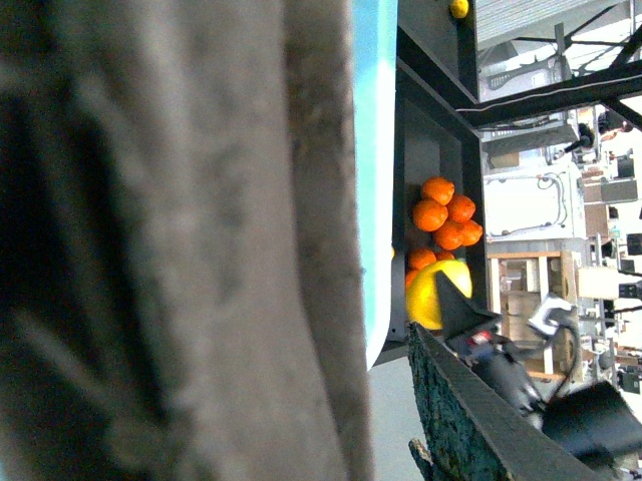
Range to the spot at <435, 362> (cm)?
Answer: 8.2 cm.
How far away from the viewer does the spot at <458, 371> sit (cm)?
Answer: 7.9 cm.
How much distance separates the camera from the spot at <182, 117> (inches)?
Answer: 3.8 in.
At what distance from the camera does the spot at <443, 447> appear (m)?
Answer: 0.077 m.
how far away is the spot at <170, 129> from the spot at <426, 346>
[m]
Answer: 0.078 m.
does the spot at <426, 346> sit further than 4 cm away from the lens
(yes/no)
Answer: Yes.
